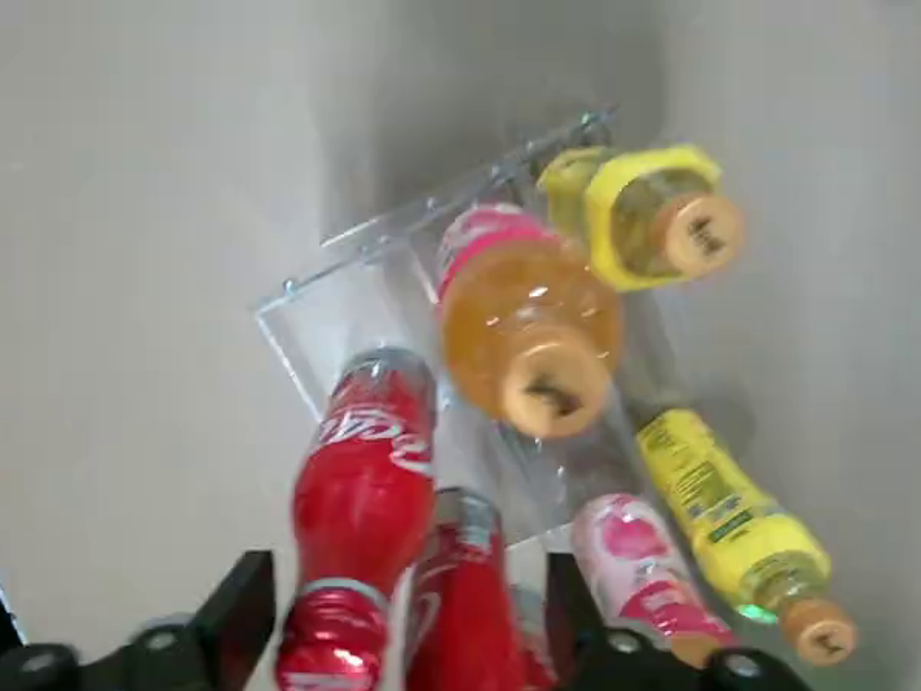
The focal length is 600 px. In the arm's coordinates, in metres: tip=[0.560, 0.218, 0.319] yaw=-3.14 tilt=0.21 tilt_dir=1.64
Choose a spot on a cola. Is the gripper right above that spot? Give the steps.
Cola: pixel (363, 525)
Going straight down, the gripper lands at: (422, 463)
Offset right in the picture ≈ -0.017 m
Offset up in the picture ≈ -0.004 m
Picture right, in the arm's axes = (cos(yaw), sin(yaw)) = (cos(-3.14), sin(-3.14)) = (-1.000, -0.002)
Picture up, in the arm's axes = (-sin(yaw), cos(yaw)) = (0.002, -1.000)
Move = offset right × picture right + offset up × picture up = -0.017 × (-1.000, -0.002) + (-0.004) × (0.002, -1.000) = (0.017, 0.004) m
Target = tip + move = (0.560, 0.218) + (0.017, 0.004) = (0.577, 0.222) m
Distance to move = √(0.017² + 0.004²) = 0.017 m
Lined up (within 0.02 m)? 0.017 < 0.02, so yes
